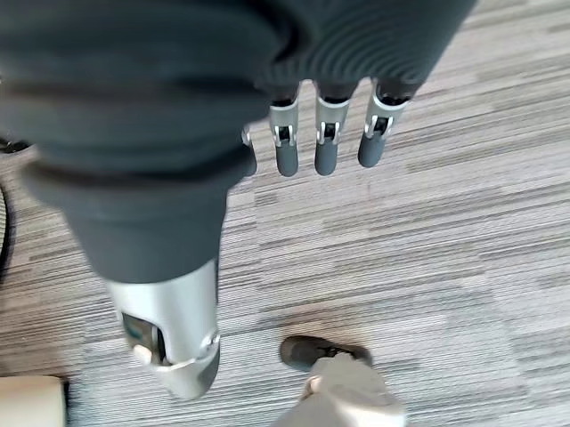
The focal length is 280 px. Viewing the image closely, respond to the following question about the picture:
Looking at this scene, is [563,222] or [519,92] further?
[519,92]

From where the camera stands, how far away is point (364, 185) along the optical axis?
0.65 metres

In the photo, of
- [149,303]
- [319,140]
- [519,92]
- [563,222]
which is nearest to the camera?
[149,303]

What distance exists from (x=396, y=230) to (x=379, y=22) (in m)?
0.62

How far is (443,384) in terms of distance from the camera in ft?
1.74

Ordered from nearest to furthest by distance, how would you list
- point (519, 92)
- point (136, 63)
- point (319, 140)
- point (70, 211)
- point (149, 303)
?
point (136, 63) → point (70, 211) → point (149, 303) → point (319, 140) → point (519, 92)

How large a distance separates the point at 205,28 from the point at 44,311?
905mm

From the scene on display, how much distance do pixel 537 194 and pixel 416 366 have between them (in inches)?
17.20

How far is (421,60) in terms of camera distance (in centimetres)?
6.1

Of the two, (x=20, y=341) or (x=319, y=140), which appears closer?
(x=319, y=140)

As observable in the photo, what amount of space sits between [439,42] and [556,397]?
735 millimetres

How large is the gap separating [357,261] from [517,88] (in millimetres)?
555

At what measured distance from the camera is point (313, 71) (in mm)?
59

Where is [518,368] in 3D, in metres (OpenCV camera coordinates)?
(0.457, 0.262, 0.515)

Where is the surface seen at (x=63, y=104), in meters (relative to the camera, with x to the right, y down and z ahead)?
(-0.047, -0.027, 0.063)

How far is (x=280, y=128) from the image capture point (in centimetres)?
14.5

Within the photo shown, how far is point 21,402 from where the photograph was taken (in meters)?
0.50

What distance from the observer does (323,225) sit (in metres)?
0.64

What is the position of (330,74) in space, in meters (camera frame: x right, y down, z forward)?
(0.013, -0.033, 0.060)

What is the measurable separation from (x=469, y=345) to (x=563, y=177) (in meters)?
0.41

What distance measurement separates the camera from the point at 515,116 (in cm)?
63.4

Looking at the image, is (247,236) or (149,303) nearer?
(149,303)

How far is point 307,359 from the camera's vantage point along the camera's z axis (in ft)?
1.76
